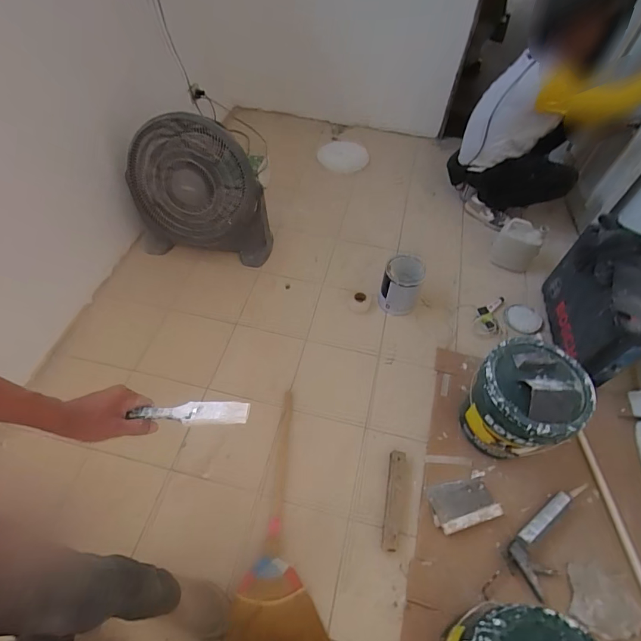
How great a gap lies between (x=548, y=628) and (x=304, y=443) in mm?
824

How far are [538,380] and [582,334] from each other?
1.593ft

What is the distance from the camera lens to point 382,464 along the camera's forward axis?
53.67 inches

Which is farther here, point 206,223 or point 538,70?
point 206,223

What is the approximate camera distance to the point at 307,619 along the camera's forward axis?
3.569ft

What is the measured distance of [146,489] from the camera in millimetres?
1363

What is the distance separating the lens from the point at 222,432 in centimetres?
143.1

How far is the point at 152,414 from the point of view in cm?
56.9

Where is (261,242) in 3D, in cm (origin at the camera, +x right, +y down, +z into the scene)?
(-29.5, -39.3, 194.9)

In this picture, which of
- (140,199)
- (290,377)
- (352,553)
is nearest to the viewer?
(352,553)

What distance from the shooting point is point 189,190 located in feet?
5.786

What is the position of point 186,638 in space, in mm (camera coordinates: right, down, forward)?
(-367, 872, 1065)

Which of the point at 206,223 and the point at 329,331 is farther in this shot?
the point at 206,223

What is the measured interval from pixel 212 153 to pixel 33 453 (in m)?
1.390

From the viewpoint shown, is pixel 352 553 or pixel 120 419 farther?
pixel 352 553

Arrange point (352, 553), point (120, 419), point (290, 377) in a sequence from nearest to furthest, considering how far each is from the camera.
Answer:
point (120, 419)
point (352, 553)
point (290, 377)

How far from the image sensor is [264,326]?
172.4 cm

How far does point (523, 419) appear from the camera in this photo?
109.5cm

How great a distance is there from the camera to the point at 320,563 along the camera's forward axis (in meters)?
1.220

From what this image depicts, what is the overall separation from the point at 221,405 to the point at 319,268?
135.4 centimetres

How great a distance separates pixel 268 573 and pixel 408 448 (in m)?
0.610

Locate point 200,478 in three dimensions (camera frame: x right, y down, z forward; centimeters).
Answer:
(-41.4, 54.3, 133.9)

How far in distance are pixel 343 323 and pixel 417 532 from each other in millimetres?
851
